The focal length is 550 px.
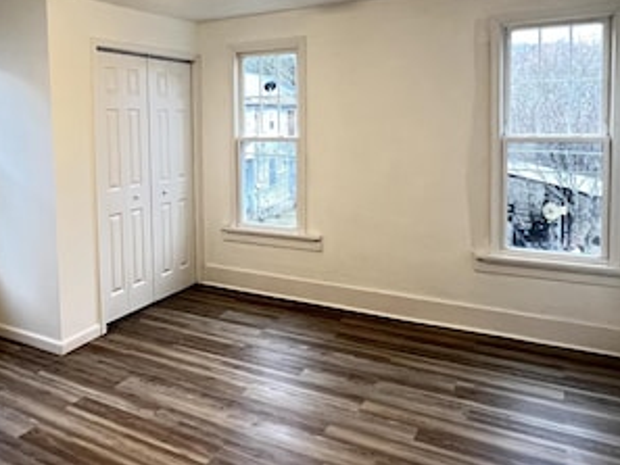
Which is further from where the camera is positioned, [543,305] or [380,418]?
[543,305]

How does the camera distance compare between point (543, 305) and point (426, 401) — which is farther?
point (543, 305)

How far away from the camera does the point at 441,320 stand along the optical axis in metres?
4.24

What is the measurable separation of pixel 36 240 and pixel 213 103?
195 centimetres

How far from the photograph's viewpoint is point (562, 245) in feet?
12.8

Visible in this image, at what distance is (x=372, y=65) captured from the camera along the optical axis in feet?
13.3

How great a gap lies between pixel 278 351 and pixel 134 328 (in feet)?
3.64

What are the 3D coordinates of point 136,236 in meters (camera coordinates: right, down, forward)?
(-1.39, 0.02, 4.21)

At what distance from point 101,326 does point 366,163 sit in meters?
2.29

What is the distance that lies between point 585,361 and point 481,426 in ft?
3.72

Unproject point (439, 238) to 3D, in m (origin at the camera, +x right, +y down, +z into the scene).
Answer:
(0.88, 0.01, 4.11)

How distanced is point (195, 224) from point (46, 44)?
220 centimetres

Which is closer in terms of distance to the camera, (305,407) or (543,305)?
(305,407)

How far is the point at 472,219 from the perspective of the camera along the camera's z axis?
4.00m

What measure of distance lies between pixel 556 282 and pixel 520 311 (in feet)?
0.99

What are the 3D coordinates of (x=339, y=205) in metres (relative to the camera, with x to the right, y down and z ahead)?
(0.20, -0.24, 4.38)

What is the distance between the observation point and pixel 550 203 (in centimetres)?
388

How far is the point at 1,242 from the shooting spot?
11.9 feet

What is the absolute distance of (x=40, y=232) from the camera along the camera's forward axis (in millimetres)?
3421

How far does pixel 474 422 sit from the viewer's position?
3022mm

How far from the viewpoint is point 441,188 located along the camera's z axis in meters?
4.03
